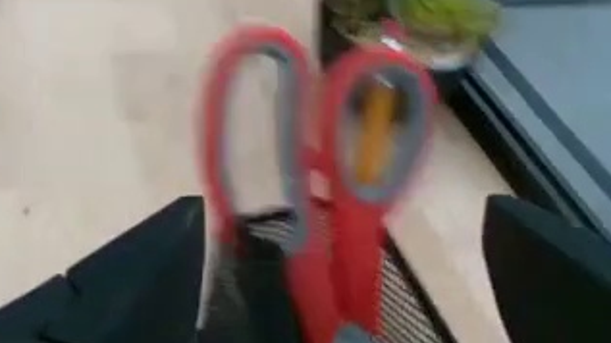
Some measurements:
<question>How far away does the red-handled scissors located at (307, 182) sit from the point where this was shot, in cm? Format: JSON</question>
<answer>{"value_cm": 18.0}</answer>
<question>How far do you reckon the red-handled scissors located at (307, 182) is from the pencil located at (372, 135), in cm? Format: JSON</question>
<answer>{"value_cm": 2.4}</answer>
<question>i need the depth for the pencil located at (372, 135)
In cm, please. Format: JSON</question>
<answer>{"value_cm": 18.5}</answer>
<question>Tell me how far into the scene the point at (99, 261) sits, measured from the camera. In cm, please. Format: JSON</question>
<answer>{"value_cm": 7.8}</answer>
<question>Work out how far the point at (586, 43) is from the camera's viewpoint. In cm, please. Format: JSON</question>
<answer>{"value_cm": 215.7}</answer>
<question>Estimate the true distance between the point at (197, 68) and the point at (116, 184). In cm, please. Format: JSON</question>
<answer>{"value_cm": 10.3}</answer>
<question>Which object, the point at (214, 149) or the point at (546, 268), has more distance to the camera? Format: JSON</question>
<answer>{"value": "point at (214, 149)"}</answer>
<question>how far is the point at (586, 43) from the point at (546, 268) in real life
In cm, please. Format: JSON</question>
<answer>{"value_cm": 232.1}</answer>
